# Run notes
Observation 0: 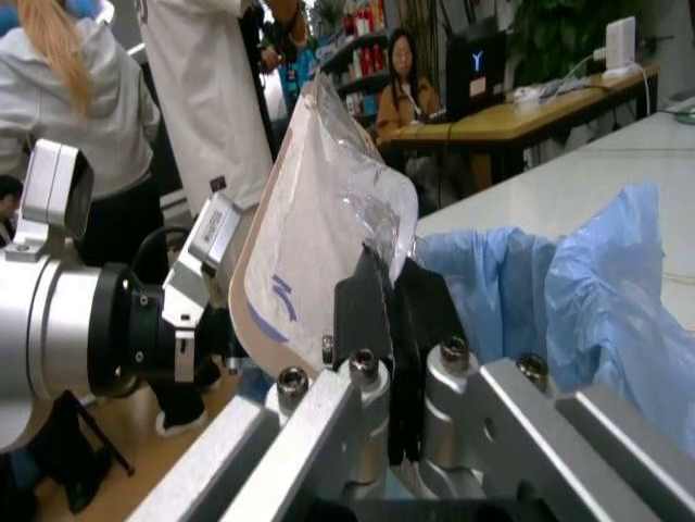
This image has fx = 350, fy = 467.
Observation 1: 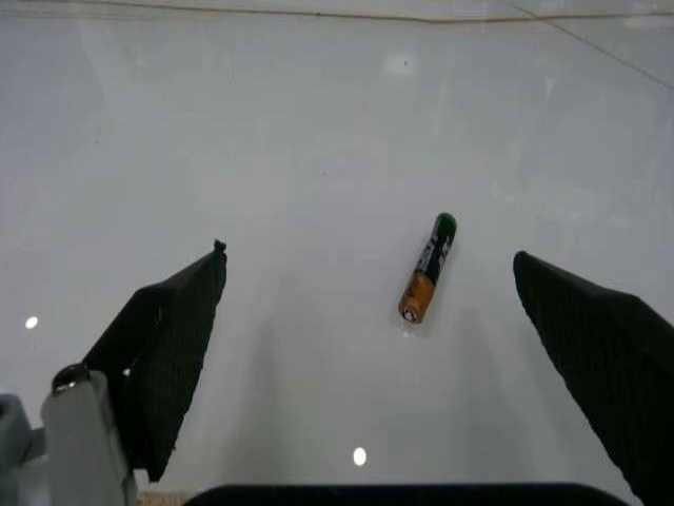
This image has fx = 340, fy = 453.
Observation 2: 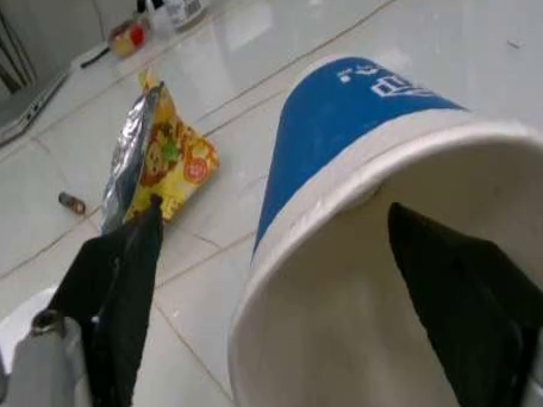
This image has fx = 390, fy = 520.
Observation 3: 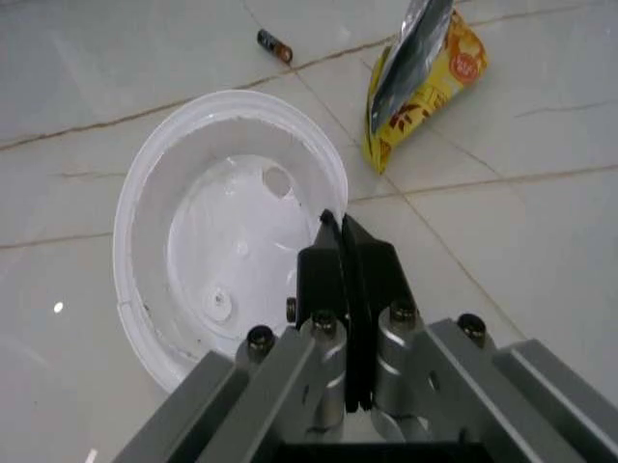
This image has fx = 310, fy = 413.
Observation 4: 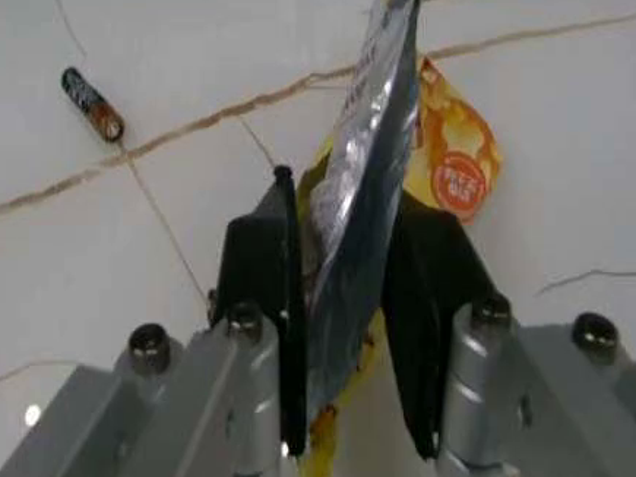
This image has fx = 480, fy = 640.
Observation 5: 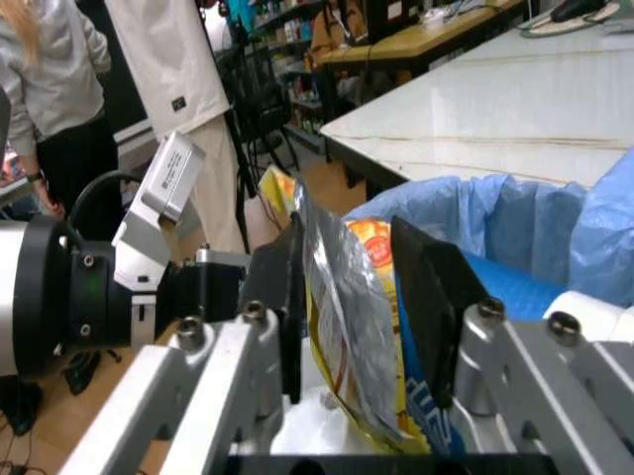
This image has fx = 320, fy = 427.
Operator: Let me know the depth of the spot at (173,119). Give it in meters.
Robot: 1.15 metres
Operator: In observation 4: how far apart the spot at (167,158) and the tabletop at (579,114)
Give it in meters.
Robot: 0.15 metres
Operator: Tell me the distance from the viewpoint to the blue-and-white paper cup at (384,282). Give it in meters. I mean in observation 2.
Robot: 0.17 metres
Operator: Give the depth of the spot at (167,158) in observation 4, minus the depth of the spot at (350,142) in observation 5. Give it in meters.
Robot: -0.51 metres
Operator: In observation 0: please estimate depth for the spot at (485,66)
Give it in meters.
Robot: 1.70 metres
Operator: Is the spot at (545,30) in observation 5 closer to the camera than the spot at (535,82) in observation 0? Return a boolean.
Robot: true
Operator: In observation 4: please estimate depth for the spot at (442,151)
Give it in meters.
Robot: 0.16 metres
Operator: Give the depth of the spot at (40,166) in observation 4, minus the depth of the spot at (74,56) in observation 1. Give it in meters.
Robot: -0.10 metres
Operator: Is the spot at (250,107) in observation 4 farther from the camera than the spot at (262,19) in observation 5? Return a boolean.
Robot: false
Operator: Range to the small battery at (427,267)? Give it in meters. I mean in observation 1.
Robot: 0.14 metres
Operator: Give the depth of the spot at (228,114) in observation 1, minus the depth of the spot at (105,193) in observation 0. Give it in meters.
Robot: -1.15 metres
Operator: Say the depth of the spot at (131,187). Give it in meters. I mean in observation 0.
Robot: 1.44 metres
